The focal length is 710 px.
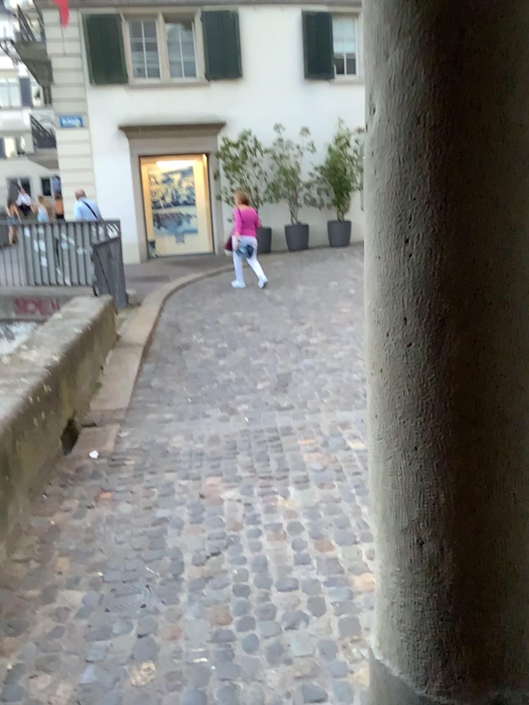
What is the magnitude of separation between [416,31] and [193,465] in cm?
322

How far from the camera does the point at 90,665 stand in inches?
93.9

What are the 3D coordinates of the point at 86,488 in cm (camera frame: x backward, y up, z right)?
(-393, -75, -99)

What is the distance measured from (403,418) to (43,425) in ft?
10.4

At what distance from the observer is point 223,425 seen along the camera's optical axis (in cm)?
474

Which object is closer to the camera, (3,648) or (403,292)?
(403,292)

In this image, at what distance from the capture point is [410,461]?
4.78 feet

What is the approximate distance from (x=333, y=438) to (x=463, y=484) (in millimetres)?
2931

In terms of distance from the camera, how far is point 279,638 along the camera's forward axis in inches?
96.7

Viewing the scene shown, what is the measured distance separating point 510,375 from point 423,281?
0.24 meters

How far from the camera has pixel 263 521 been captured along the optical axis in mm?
3357

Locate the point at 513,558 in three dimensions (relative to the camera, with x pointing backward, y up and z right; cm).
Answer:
(-145, -41, 50)

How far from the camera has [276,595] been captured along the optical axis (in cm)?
272

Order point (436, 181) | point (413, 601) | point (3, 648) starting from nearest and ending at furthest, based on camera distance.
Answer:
1. point (436, 181)
2. point (413, 601)
3. point (3, 648)

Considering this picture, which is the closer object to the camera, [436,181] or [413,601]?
[436,181]

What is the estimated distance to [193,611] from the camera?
265 cm

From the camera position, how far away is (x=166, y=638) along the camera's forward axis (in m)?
2.50

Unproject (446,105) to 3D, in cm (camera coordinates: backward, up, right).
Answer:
(-127, 45, 33)

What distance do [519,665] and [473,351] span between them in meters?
0.67

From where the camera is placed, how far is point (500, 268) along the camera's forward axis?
4.37ft

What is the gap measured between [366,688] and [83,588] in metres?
1.46

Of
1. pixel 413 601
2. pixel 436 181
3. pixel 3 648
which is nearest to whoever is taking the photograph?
pixel 436 181
